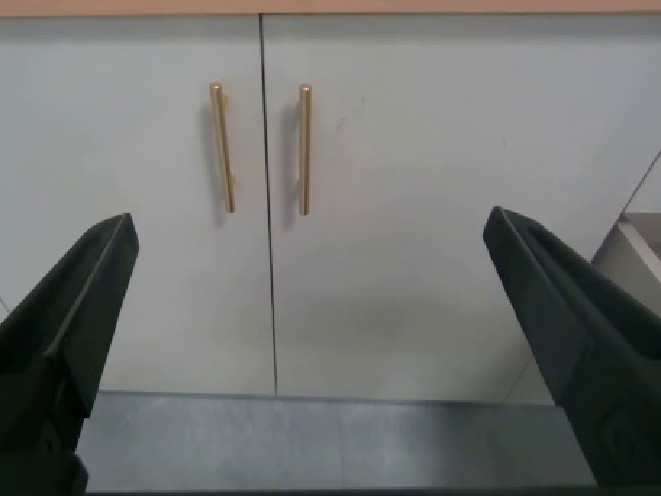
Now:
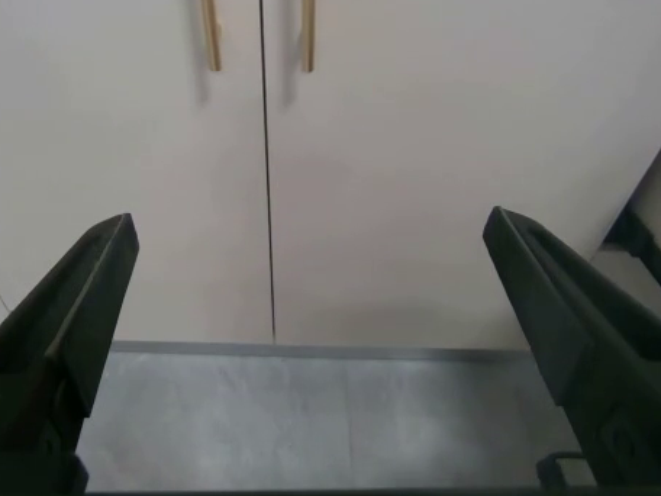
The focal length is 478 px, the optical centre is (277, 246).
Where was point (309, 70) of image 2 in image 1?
[305, 212]
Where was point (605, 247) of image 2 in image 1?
hidden
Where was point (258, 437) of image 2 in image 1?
[262, 475]
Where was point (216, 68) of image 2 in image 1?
[231, 210]
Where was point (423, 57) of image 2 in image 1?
[397, 199]
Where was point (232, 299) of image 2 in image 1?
[240, 362]
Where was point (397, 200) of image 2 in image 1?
[379, 294]
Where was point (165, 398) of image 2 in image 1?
[181, 438]
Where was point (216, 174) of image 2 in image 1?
[229, 274]
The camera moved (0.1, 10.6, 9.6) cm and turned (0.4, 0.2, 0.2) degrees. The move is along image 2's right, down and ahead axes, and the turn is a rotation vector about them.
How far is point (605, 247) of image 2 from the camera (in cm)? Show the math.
In image 1: hidden, so can't triangulate
Depth ≈ 53.9 cm
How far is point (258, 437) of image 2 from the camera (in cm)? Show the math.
In image 1: (262, 475)
Lens distortion: small
Corrected for the turn = (262, 475) rotated by (-0.4, -0.2, -0.2) degrees = (261, 479)
Shift in y = 479 - 437 = 42 px
Pixels from centre = 479 - 246 = 233 px
Depth = (focal length × move down - pixels from centre × move ahead) / shift = (478 × 10.6 - 233 × 9.6) / 42 = (5066.8 - 2236.8) / 42 = 2830 / 42 = 67.4 cm
